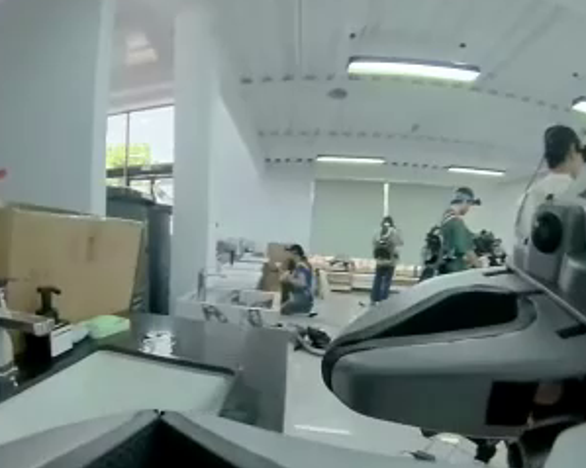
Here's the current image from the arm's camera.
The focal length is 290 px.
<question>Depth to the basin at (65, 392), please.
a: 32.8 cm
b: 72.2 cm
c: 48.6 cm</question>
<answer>a</answer>
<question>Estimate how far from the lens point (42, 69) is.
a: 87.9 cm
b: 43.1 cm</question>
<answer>a</answer>
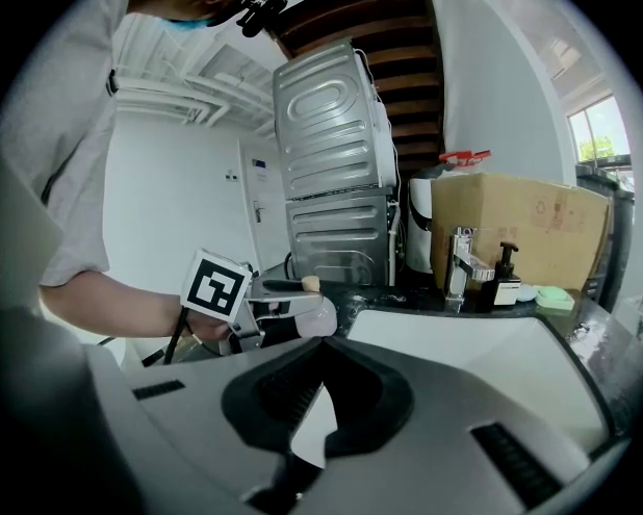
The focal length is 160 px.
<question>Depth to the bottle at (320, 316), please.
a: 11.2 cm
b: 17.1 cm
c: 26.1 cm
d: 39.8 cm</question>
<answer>c</answer>
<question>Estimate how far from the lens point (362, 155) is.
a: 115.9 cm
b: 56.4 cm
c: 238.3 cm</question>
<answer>b</answer>
